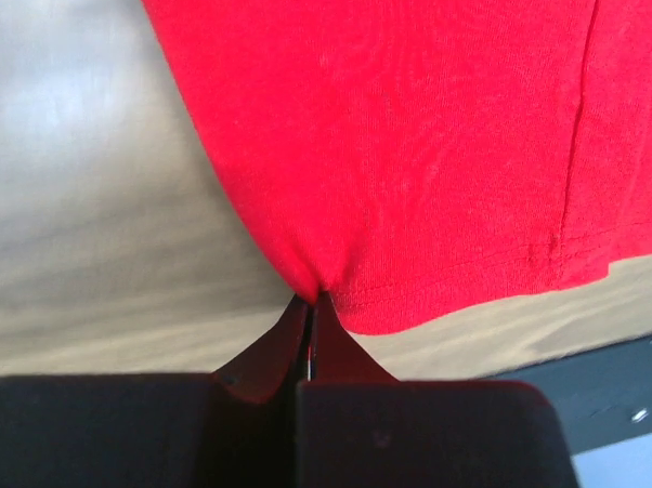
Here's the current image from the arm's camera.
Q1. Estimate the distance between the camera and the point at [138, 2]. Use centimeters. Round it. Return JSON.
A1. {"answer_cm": 9}

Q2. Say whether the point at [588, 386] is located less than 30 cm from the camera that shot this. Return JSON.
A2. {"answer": true}

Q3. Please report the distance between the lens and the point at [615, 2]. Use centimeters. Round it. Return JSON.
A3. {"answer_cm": 11}

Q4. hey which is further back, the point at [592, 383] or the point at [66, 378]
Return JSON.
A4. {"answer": "point at [592, 383]"}

